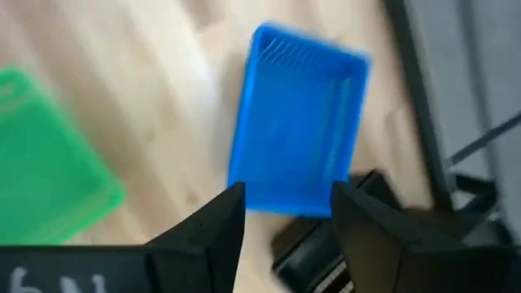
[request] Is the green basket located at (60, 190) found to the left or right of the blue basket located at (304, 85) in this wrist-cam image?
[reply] Left
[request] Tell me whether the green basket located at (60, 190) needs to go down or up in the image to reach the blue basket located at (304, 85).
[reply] Up
